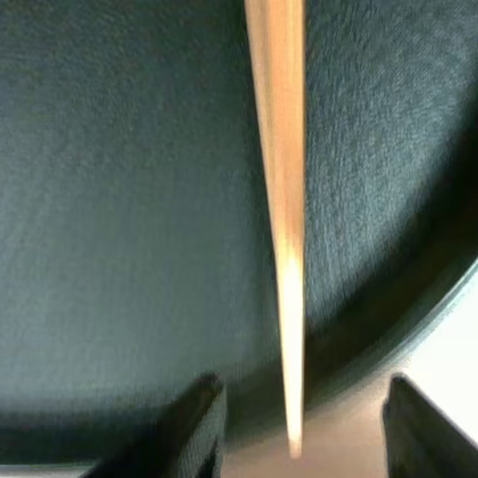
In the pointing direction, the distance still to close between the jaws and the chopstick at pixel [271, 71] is 38 millimetres.
